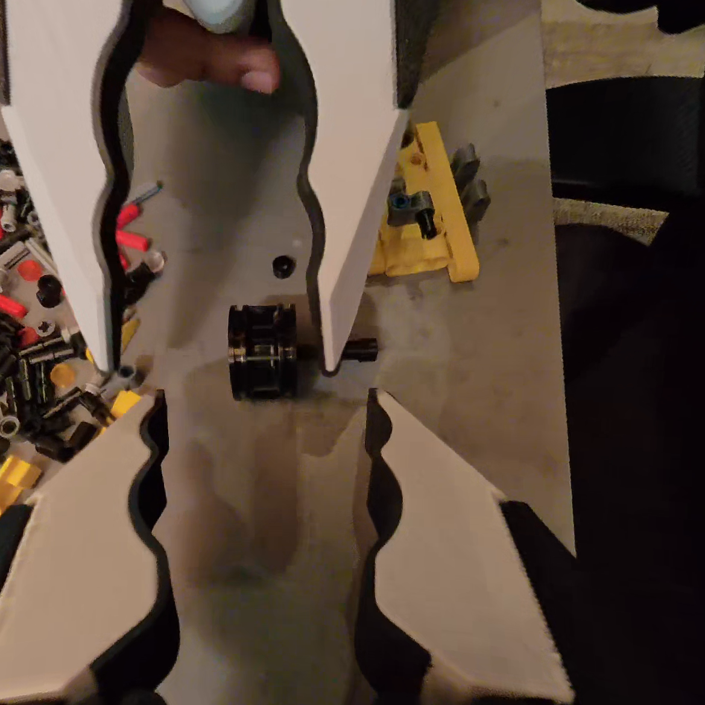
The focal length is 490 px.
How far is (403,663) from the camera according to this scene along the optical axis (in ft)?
0.210

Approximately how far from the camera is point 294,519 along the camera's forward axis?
0.147 m

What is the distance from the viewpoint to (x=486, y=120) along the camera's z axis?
0.232 metres

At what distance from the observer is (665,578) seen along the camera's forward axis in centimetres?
16.8

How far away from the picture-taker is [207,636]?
0.127 meters

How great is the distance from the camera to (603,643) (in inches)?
2.66

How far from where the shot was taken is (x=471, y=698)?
0.058m

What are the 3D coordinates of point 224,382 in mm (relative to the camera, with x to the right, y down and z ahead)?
(-46, 12, 166)

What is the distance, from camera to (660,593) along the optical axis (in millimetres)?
166

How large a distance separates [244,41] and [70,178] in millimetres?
84

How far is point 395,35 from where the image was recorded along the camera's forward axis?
0.403 ft

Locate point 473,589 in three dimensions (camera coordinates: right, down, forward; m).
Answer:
(0.018, 0.037, 0.073)

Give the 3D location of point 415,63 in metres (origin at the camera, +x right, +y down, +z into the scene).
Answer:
(0.011, -0.061, 0.124)
